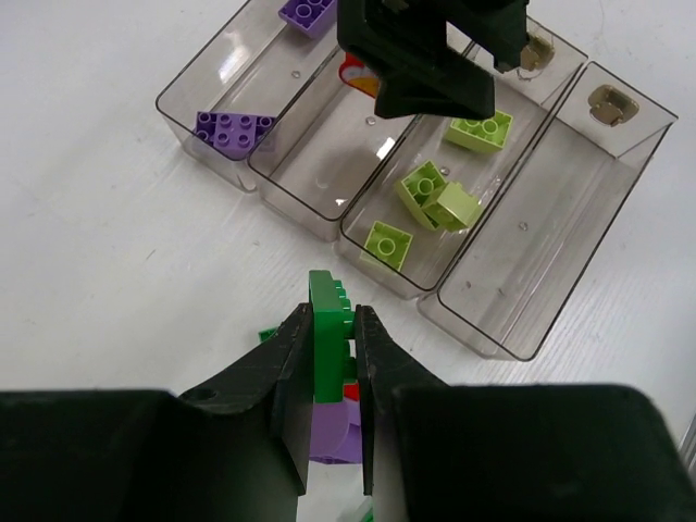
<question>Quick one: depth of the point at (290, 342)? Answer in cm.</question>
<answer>10.5</answer>
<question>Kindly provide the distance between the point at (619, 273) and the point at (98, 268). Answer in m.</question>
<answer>0.425</answer>
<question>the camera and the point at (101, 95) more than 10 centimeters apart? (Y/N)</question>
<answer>Y.</answer>
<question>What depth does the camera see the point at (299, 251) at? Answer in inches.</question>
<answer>13.4</answer>
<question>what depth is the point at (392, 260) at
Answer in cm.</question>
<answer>32.6</answer>
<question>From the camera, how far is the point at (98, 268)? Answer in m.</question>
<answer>0.326</answer>
